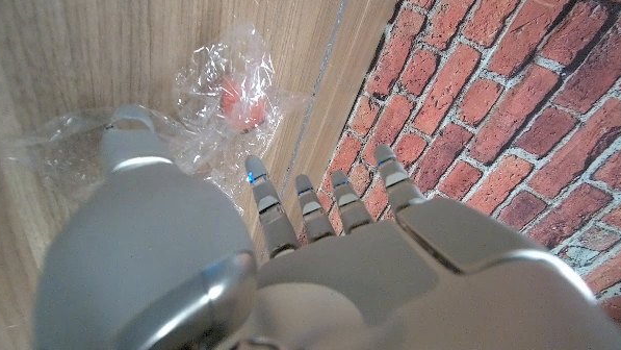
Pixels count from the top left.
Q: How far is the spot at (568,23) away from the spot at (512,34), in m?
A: About 0.07m.
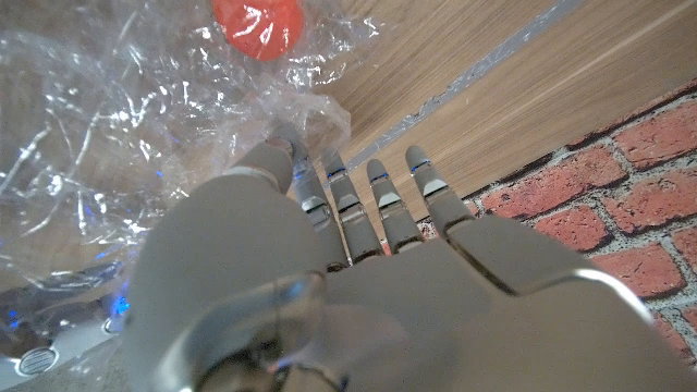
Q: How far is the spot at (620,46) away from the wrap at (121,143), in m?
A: About 0.45m.
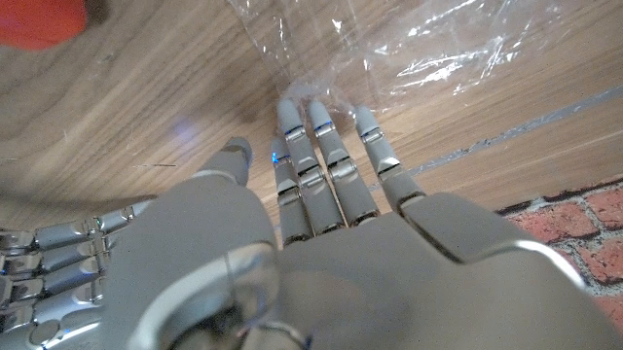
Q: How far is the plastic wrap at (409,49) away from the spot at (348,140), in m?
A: About 0.08m.
